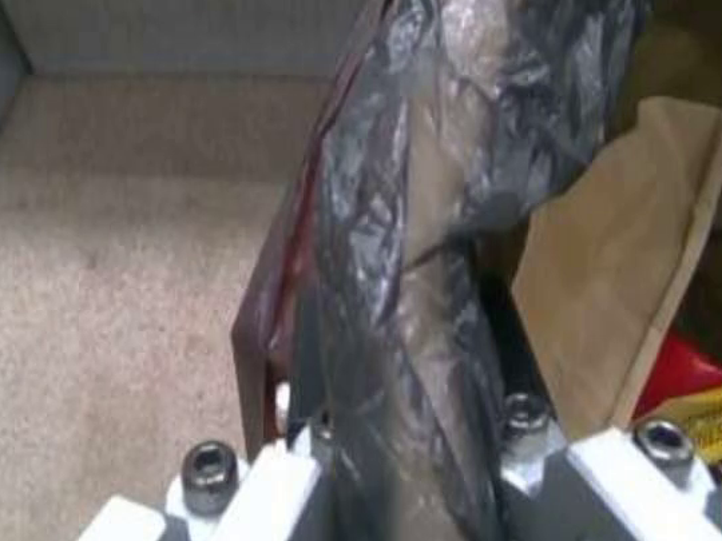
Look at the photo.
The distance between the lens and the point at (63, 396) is 51 centimeters.
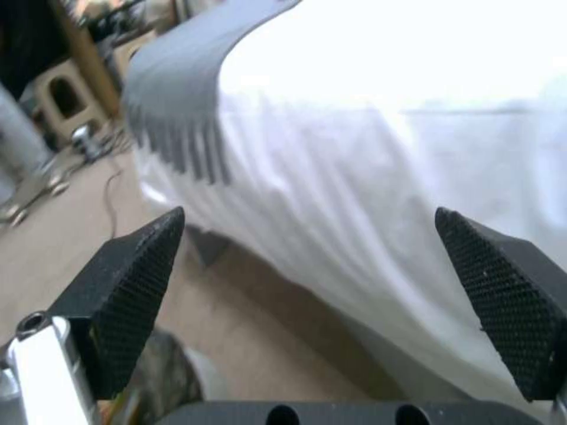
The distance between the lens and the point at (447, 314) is 31 centimeters.
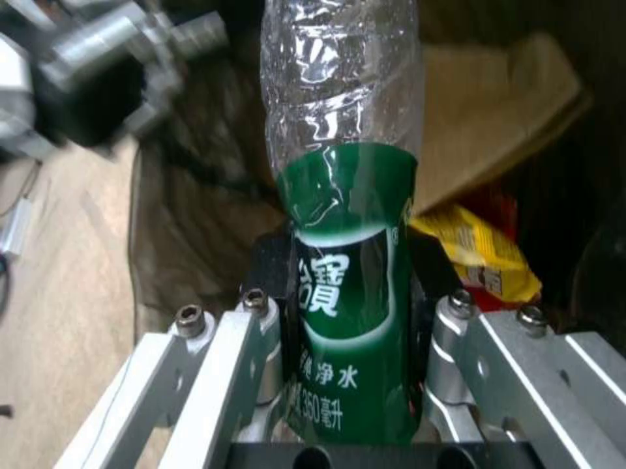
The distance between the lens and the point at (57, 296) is 104 centimeters.
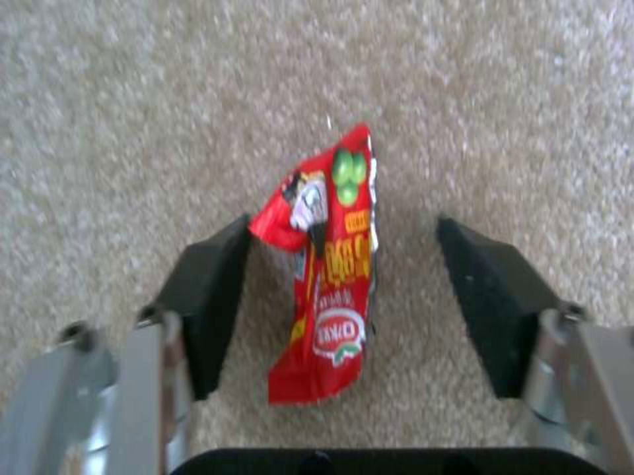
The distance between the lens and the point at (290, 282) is 13 centimeters.
